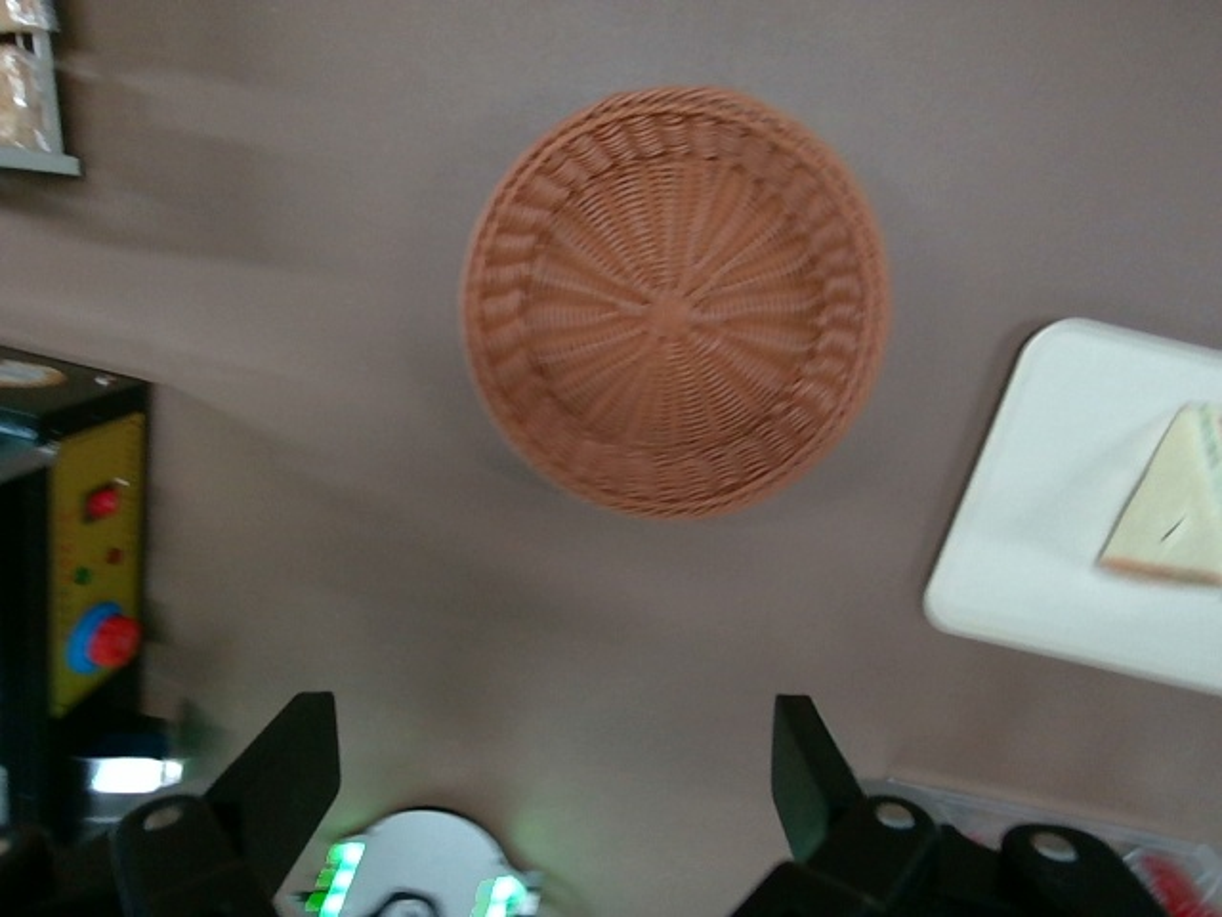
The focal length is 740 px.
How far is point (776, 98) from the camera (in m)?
0.52
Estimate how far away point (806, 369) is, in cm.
55.3
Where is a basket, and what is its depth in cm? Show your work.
Pixel: (674, 302)
Edge pixels: (648, 91), (701, 516)
Apparent span = √((701 − 648)² + (516 − 91)²) = 428 px
Real span ≈ 29.4 cm
Depth = focal length × real span / apparent span = 740 × 29.4 / 428 = 50.8 cm
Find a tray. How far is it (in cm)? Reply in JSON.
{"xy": [1062, 535], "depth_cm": 60.2}
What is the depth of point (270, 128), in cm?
53.7
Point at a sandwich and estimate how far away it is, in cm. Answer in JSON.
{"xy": [1169, 499], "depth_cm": 58.8}
